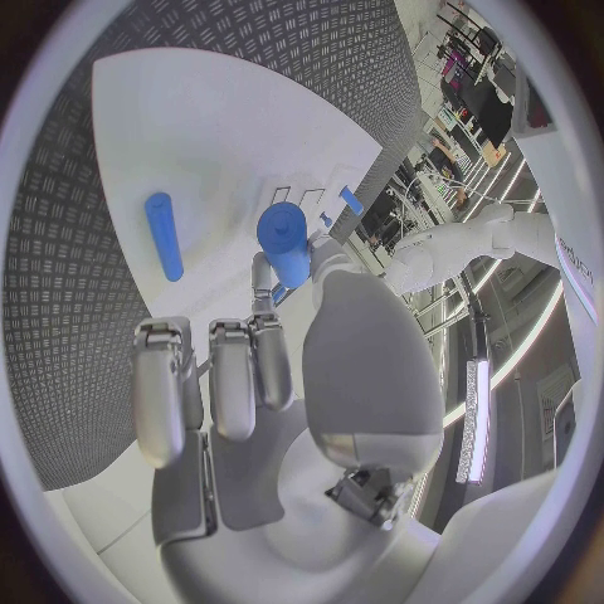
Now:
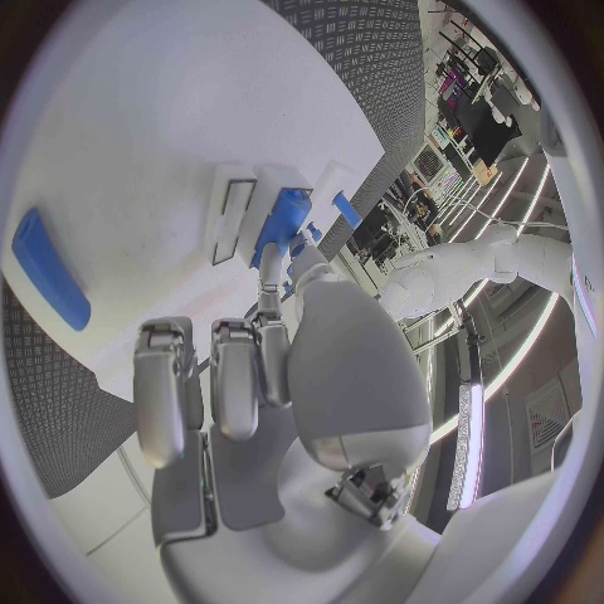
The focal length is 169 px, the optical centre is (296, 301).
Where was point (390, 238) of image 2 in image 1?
[399, 223]
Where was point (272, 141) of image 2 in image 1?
[296, 160]
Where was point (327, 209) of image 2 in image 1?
[335, 201]
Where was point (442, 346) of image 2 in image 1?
[455, 330]
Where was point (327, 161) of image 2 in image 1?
[333, 166]
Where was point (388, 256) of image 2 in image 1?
[397, 241]
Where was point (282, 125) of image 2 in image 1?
[302, 149]
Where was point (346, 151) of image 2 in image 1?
[347, 155]
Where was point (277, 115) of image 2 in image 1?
[299, 144]
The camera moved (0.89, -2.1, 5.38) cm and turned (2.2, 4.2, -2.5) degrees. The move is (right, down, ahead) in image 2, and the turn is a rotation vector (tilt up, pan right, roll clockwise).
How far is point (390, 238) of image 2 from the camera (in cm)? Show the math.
In image 1: (399, 223)
Lens distortion: too large to triangulate
Estimated depth: about 165.4 cm
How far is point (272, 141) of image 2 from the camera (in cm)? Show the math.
In image 1: (296, 160)
Lens distortion: too large to triangulate
Estimated depth: about 8.3 cm
